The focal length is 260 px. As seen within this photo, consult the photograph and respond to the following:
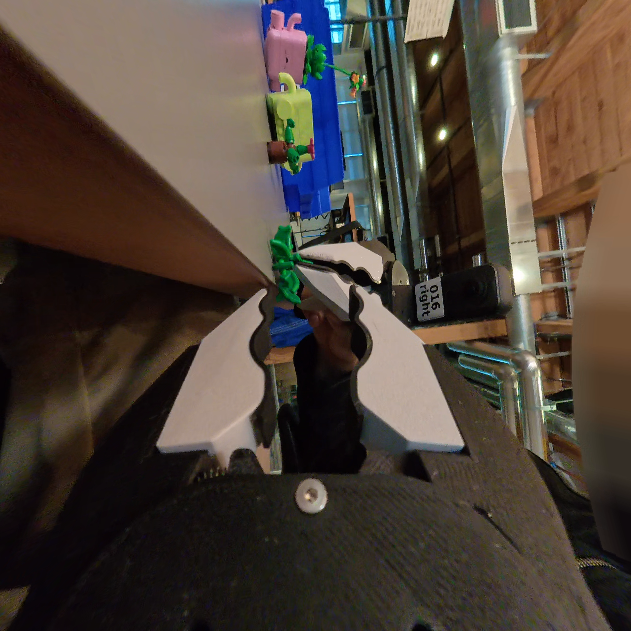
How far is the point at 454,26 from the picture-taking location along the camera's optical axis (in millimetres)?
3810

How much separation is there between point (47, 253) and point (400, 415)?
27.7 centimetres

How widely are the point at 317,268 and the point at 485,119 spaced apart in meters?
3.43

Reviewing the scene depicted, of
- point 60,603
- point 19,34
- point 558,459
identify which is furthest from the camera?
point 558,459

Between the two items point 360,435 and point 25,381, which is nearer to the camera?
point 360,435

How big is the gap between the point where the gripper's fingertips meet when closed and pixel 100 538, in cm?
12.4

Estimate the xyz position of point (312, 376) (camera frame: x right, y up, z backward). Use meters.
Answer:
(-0.003, -0.074, -0.321)

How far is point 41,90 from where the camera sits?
0.068 ft

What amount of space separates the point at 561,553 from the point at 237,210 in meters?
0.10

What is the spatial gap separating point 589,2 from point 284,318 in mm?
3339

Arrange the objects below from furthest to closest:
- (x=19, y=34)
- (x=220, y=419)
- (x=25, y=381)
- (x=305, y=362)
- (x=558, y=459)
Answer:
(x=558, y=459)
(x=305, y=362)
(x=25, y=381)
(x=220, y=419)
(x=19, y=34)

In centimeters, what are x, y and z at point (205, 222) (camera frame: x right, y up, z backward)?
(-2.0, 1.7, -4.9)

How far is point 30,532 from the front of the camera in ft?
0.47

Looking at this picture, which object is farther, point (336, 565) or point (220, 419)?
point (220, 419)

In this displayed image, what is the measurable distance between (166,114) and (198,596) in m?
0.07

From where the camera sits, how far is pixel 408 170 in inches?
194.37

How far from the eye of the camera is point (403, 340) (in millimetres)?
95

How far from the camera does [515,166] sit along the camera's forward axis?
2.44 m

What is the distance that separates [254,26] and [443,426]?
353 mm

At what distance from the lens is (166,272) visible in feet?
0.27

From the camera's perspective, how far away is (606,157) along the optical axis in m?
2.33

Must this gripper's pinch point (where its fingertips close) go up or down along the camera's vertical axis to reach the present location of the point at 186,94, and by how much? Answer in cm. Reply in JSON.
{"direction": "up", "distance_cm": 2.6}

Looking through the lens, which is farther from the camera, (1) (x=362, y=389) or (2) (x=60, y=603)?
(1) (x=362, y=389)

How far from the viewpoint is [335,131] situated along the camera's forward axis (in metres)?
0.43

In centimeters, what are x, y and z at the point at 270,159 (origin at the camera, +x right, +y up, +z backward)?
(-3.6, 12.5, -21.3)

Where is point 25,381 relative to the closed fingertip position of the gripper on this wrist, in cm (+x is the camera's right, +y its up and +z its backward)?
(-18.7, -5.7, -1.8)

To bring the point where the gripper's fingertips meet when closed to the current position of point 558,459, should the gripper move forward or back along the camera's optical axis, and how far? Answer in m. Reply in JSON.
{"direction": "forward", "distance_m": 2.444}
